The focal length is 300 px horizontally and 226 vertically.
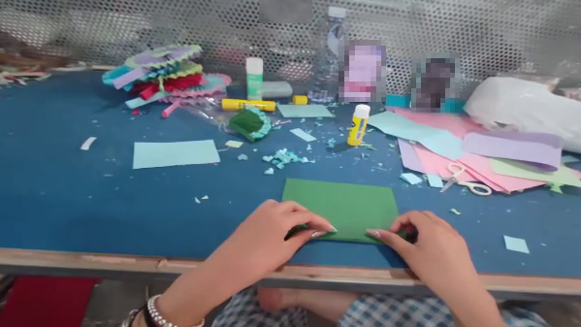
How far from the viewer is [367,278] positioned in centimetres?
29.4

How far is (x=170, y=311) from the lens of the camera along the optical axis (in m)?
0.240

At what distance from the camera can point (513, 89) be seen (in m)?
0.553

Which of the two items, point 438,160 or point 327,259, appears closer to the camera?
point 327,259

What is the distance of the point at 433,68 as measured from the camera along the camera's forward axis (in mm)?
737

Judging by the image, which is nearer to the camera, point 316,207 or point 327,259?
point 327,259

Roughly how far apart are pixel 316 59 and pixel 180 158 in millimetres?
422

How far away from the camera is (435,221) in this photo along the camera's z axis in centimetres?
30.6

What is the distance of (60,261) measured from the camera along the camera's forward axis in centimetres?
30.1

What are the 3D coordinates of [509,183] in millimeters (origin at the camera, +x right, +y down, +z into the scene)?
(353, 43, 443)

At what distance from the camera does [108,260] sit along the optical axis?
303 mm

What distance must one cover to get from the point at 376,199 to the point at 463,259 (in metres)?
0.150

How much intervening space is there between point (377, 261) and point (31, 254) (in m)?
0.323

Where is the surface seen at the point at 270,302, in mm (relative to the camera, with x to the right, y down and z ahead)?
(-32, 322, 524)

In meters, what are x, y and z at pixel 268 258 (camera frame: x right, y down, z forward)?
(-0.018, 0.116, 0.276)

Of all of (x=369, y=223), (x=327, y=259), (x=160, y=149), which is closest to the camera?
(x=327, y=259)

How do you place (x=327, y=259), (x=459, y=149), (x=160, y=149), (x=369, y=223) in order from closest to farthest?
(x=327, y=259), (x=369, y=223), (x=160, y=149), (x=459, y=149)

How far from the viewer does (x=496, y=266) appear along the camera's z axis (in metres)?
0.303

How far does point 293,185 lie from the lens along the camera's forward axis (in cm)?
41.5

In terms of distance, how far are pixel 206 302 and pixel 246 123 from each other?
0.372 metres

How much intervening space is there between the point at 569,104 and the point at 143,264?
0.757 metres

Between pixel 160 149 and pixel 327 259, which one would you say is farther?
pixel 160 149

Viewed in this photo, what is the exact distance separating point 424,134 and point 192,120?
1.431 ft
